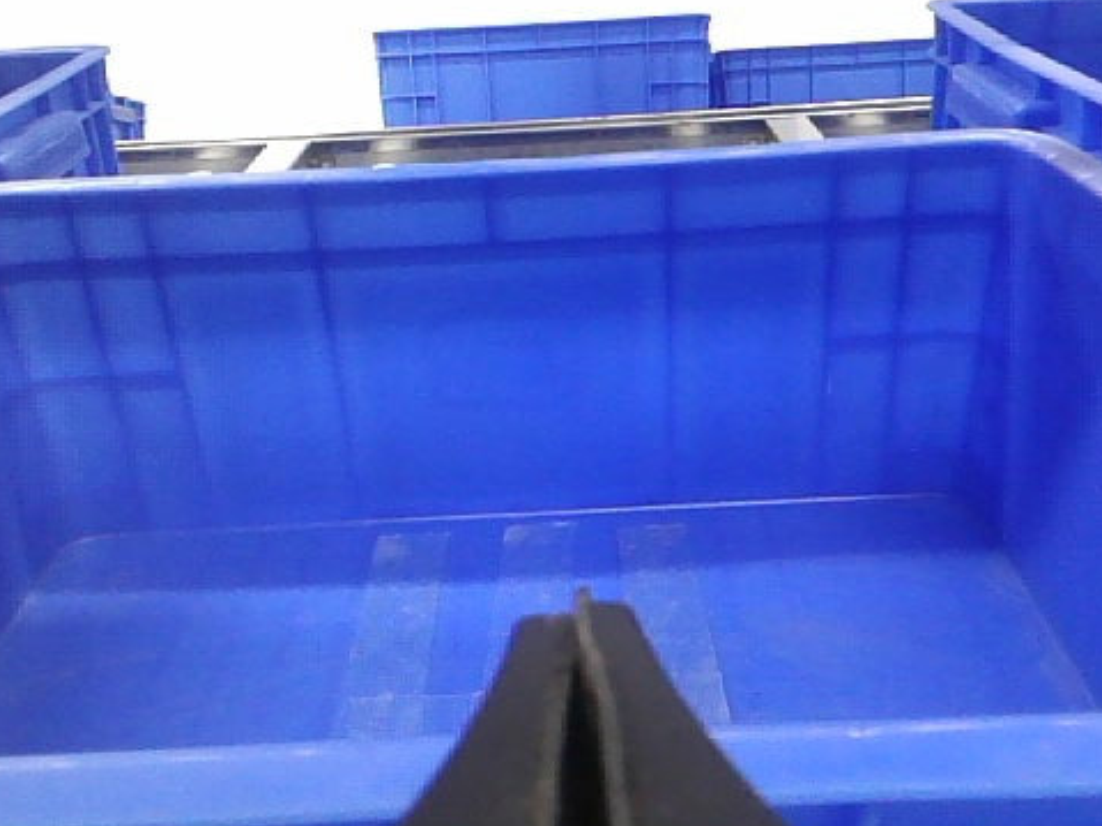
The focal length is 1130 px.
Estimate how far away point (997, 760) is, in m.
0.17
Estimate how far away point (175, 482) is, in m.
0.49
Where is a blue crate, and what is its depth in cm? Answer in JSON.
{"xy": [640, 65], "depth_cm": 149.2}
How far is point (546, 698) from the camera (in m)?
0.09
